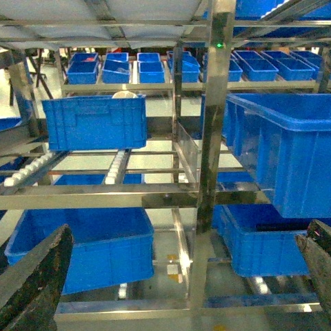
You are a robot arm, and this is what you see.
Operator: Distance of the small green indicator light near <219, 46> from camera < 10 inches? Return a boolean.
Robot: false
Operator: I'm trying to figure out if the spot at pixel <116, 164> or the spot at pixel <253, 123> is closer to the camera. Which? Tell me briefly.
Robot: The spot at pixel <253, 123>.
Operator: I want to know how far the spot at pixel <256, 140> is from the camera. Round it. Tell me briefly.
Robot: 23 inches from the camera.
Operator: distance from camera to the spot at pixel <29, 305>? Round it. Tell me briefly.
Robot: 3 inches, roughly.
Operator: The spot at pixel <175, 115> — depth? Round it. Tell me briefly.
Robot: 49 inches.
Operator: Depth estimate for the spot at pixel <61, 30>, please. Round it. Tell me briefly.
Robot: About 29 inches from the camera.
